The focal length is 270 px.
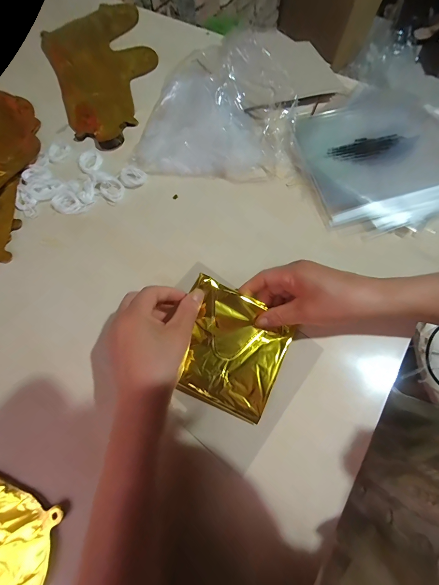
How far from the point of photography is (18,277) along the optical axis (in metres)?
0.365

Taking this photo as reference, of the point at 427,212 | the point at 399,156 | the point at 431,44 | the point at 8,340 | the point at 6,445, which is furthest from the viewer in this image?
the point at 431,44

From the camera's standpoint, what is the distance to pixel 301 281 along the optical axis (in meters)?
0.271

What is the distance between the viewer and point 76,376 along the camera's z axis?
31.4 cm

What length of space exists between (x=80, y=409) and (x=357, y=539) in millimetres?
299

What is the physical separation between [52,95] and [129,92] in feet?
0.480

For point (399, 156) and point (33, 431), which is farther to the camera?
point (399, 156)

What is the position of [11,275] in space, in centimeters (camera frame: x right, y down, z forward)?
(-28.3, -2.3, 36.5)

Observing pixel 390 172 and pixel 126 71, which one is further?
pixel 126 71

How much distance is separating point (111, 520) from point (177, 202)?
0.367 meters

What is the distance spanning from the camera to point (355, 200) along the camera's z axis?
1.261ft

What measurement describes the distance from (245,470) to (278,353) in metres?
0.123

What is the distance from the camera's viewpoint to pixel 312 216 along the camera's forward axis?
15.41 inches

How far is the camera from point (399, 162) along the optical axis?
0.407 metres

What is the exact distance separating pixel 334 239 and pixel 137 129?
37.0 centimetres

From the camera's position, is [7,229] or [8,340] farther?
[7,229]

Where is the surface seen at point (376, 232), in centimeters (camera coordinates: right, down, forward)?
(21.5, -8.2, 37.3)

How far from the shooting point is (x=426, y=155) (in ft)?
1.345

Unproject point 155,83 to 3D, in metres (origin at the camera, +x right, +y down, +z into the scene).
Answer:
(-0.118, -0.387, 0.502)

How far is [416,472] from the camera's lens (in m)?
0.249

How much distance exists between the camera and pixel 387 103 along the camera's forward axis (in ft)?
1.512

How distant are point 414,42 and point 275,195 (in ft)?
7.666

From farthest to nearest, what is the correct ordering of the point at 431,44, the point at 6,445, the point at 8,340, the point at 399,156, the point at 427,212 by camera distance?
the point at 431,44, the point at 399,156, the point at 427,212, the point at 8,340, the point at 6,445
